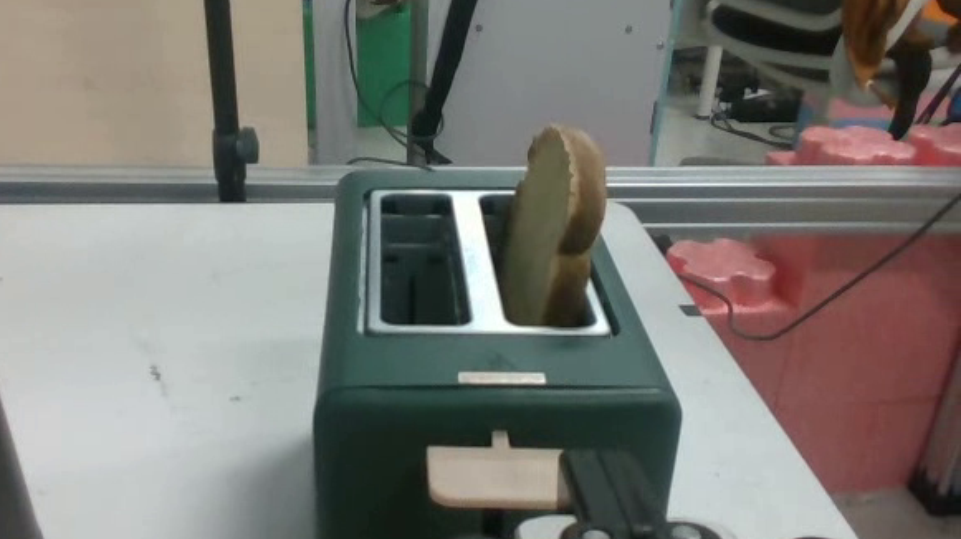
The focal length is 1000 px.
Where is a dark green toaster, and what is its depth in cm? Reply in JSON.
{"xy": [397, 427], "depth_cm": 33.9}
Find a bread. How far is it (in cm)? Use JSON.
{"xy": [553, 227], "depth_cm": 41.2}
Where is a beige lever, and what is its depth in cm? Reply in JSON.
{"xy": [482, 476], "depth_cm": 32.5}
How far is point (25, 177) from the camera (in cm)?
102.1
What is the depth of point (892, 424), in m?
1.402
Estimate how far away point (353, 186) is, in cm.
50.3
